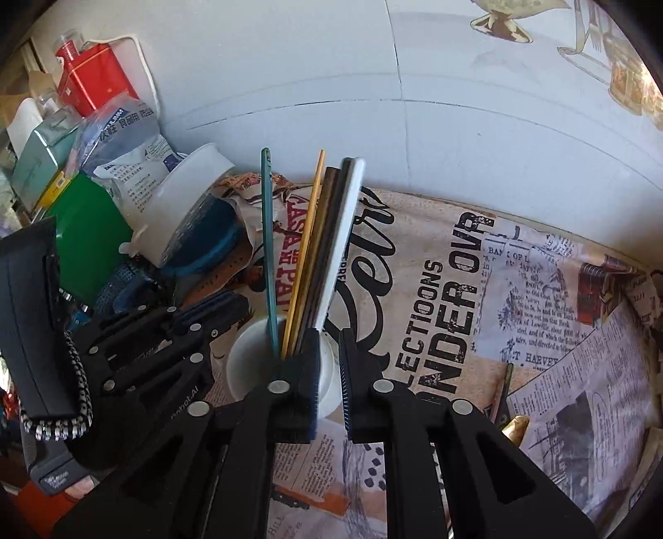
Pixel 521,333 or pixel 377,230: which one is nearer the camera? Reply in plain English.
That would be pixel 521,333.
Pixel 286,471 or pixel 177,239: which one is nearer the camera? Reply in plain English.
That would be pixel 286,471.
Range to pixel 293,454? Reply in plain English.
21.3 cm.
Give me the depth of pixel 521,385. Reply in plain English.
18.7 cm.
